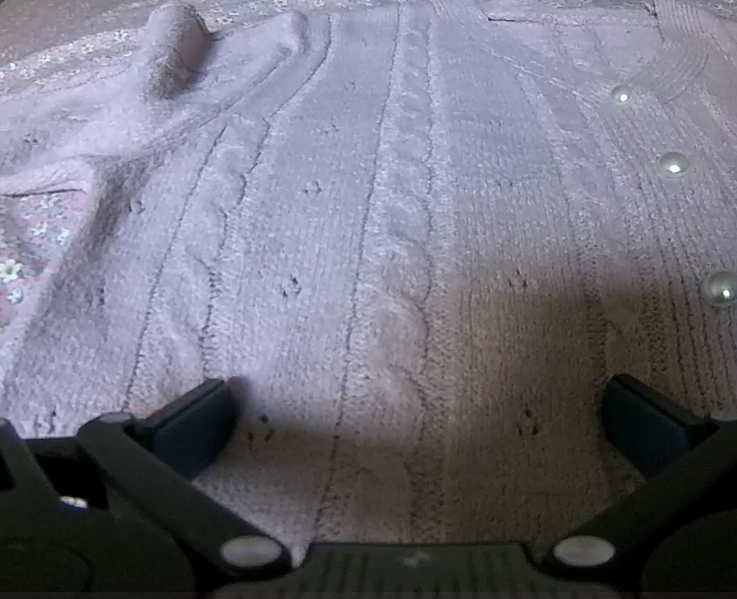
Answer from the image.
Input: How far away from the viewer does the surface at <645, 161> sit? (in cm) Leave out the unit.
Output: 21.0
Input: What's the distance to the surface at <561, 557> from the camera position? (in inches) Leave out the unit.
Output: 2.4
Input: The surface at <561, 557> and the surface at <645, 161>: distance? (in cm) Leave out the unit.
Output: 19.6
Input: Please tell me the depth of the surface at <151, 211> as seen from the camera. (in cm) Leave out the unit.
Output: 21.5
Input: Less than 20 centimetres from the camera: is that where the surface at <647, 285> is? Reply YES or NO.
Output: YES
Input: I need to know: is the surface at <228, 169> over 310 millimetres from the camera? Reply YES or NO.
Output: NO
